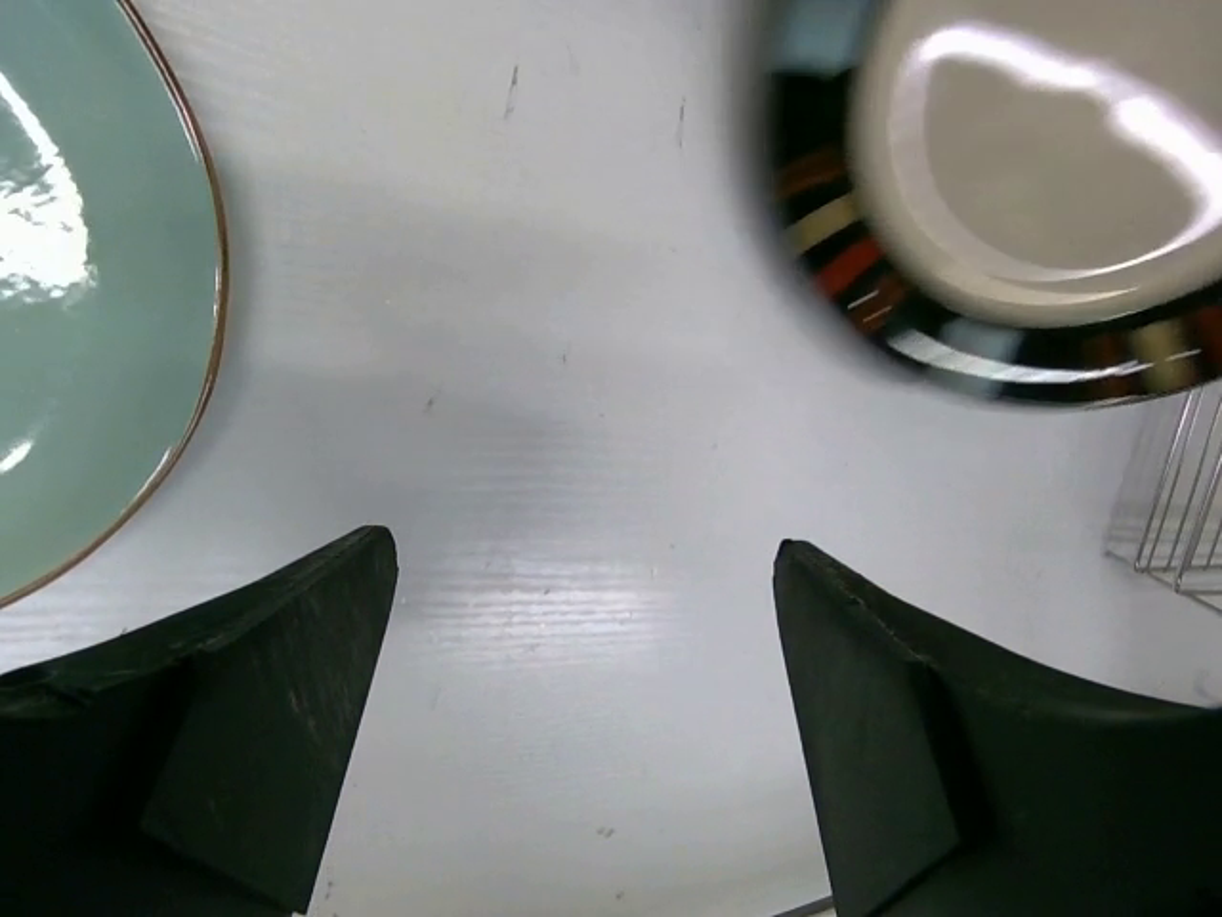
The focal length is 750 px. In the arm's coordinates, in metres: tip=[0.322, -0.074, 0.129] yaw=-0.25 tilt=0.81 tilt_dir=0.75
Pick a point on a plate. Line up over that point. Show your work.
Plate: pixel (111, 224)
Spot straight below the gripper: (419, 444)
Offset right in the image: about -0.078 m
Offset up in the image: about 0.066 m
Image right, in the arm's axes = (cos(yaw), sin(yaw)) = (cos(-0.25), sin(-0.25)) = (0.969, -0.247)
Image up, in the arm's axes = (-sin(yaw), cos(yaw)) = (0.247, 0.969)
Move = offset right * image right + offset up * image up = -0.078 * (0.969, -0.247) + 0.066 * (0.247, 0.969) = (-0.059, 0.083) m
Goal = tip + move = (0.322, -0.074) + (-0.059, 0.083) = (0.263, 0.009) m
Distance to move = sqrt((-0.059)^2 + 0.083^2) = 0.102 m
Lined up before the move (within 0.02 m)? 0.102 >= 0.02, so no
